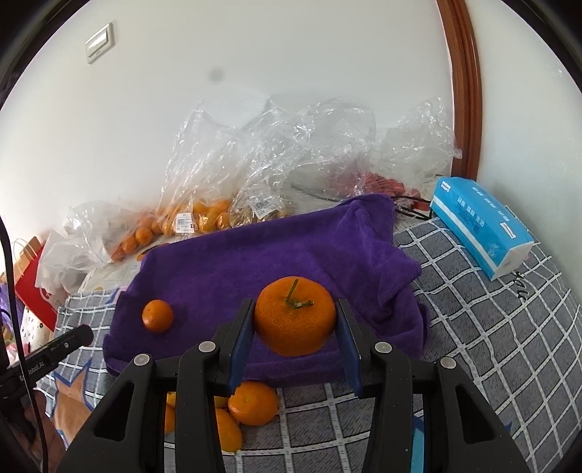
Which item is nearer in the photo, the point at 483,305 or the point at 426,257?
the point at 483,305

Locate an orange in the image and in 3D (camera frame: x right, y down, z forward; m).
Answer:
[294, 321], at (-0.001, 0.033, 0.098)

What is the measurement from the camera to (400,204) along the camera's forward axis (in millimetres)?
323

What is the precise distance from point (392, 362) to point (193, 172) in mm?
409

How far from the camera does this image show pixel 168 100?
12.64 inches

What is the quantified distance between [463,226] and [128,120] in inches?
25.10

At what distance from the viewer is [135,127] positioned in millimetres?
338

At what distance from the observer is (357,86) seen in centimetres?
34.4

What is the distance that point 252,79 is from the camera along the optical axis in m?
0.325

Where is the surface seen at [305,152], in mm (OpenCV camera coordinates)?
(14, -133, 294)

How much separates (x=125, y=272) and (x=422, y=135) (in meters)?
0.607

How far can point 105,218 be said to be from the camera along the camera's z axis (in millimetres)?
317

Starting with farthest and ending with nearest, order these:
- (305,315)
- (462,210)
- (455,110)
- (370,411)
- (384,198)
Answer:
1. (455,110)
2. (384,198)
3. (462,210)
4. (370,411)
5. (305,315)

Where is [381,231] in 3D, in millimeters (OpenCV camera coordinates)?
(113, -22, 282)

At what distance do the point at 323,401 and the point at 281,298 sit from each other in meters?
0.118

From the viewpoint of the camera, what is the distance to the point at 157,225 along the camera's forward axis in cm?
40.9

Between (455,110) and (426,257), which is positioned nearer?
(426,257)

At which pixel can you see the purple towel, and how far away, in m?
(254, 254), 0.308 m

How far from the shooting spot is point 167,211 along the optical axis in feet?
1.270
